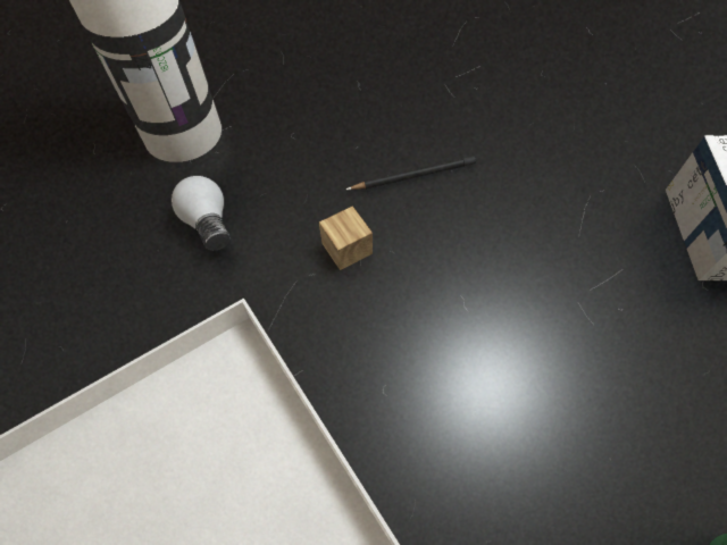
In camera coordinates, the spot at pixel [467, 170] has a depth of 570 mm.
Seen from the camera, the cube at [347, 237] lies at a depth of 484 mm.
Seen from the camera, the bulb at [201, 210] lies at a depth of 500 mm.
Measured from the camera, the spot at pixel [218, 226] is 497 mm away.
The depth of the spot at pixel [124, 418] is 436 mm.
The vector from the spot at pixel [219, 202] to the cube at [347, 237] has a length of 135 mm.
